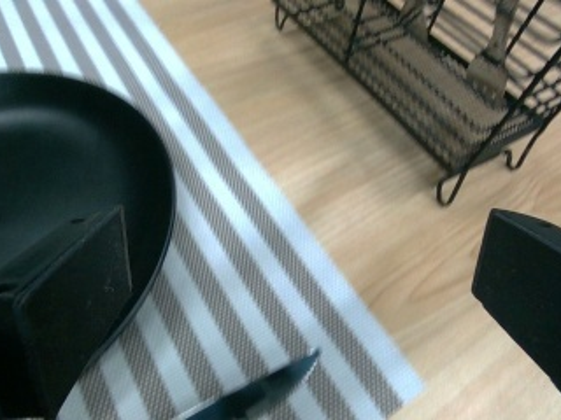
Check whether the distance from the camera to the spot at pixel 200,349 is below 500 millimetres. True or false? True
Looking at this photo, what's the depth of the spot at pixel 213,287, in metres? Its depth is about 0.200 metres.
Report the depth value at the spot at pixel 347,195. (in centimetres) 23.7 centimetres from the camera.
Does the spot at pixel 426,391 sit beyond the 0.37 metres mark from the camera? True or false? False
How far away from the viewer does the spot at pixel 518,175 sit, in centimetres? I'd say 25.4 centimetres.
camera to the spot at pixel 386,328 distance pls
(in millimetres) Roughly 196 millimetres.
